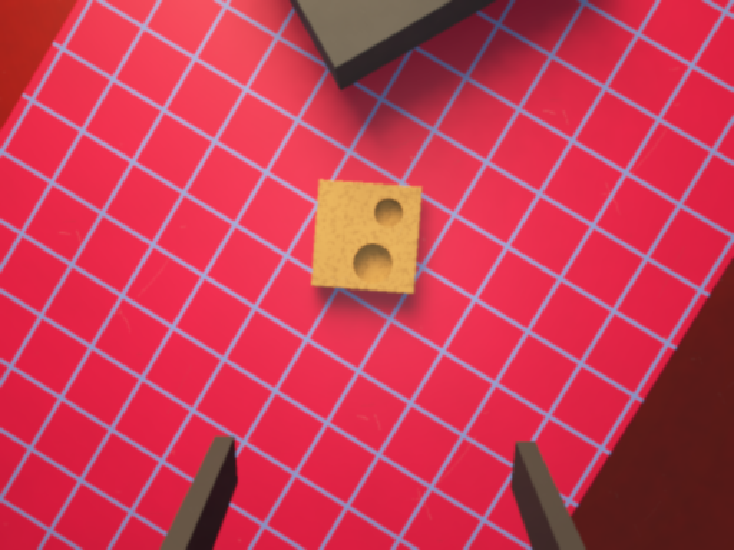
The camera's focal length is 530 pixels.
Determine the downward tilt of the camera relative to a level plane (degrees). 88
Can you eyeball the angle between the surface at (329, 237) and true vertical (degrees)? 90
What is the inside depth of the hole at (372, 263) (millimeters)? 8
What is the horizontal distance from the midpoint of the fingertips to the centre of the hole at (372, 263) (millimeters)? 52
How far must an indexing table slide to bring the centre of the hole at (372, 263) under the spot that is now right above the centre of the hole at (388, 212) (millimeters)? 37
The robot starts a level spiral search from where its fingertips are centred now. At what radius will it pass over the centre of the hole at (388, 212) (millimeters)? 87
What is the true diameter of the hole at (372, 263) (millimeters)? 28
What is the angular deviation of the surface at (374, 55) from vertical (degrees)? 1
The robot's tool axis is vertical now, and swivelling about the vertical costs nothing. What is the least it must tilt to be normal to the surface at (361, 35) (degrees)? 0
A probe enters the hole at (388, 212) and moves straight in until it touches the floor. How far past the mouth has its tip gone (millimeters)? 7
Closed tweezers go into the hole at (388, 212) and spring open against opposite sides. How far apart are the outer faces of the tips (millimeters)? 20
